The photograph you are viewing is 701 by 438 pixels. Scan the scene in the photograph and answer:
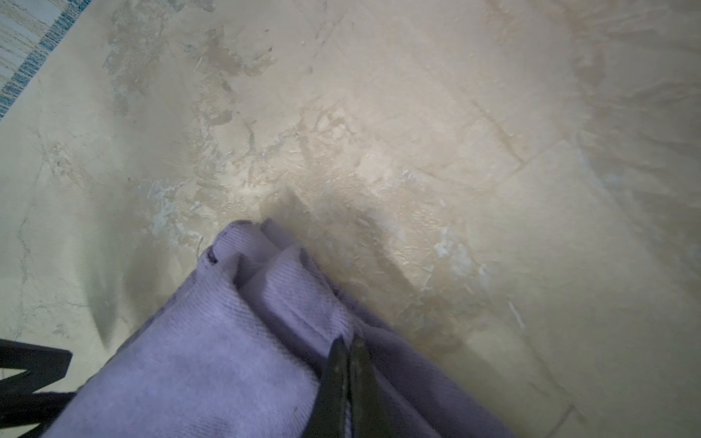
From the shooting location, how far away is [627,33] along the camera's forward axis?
0.110 m

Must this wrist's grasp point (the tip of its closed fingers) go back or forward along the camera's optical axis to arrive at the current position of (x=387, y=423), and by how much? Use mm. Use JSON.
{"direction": "back", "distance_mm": 35}

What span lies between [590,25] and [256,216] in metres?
0.192

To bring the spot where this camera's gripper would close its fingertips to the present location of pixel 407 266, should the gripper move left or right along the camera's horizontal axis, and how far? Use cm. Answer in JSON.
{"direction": "right", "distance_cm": 2.9}

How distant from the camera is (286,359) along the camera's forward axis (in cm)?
9.9

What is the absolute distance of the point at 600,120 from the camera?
0.353 feet

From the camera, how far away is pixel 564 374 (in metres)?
0.096

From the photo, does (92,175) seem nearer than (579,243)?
No

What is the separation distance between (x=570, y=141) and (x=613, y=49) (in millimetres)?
44

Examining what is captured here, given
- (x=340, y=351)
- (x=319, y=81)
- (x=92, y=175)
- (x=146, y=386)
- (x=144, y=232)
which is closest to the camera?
(x=340, y=351)

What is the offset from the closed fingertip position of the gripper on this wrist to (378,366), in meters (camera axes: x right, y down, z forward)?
(0.013, 0.011, 0.013)

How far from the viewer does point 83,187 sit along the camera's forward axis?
0.205 meters

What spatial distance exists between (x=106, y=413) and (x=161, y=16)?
0.891 ft

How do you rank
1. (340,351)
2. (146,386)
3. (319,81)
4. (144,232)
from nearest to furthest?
1. (340,351)
2. (146,386)
3. (319,81)
4. (144,232)

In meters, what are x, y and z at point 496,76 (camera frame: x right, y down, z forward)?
(0.076, -0.066, 0.124)

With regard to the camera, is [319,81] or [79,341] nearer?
[319,81]

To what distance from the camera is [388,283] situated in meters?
0.121

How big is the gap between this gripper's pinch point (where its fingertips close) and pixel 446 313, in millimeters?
49

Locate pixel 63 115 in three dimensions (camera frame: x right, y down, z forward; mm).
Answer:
(-267, -89, 232)

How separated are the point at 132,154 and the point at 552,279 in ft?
0.918

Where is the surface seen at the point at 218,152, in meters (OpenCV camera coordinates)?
(-0.087, -0.042, 0.168)

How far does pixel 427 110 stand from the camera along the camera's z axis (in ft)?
0.429

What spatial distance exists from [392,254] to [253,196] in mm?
91

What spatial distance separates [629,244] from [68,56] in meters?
0.453

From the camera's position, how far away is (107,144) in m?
0.205

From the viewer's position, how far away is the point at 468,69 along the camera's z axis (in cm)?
12.8

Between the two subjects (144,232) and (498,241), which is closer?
(498,241)
